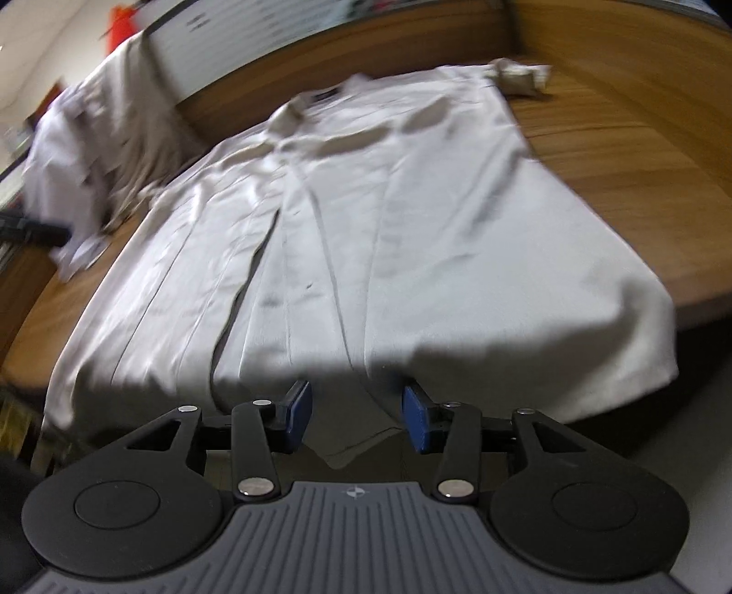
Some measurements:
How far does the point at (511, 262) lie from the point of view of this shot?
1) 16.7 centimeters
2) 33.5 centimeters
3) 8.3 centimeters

1) 16.7 centimeters

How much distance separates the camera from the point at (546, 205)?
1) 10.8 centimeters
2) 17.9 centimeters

2) 17.9 centimeters

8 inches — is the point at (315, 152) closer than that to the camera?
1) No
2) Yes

1) No

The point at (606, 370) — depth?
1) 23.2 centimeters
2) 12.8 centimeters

2) 12.8 centimeters

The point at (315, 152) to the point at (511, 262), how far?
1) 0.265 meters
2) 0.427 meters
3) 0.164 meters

1) 0.265 meters

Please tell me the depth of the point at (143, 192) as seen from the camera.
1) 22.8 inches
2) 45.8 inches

1) 22.8 inches

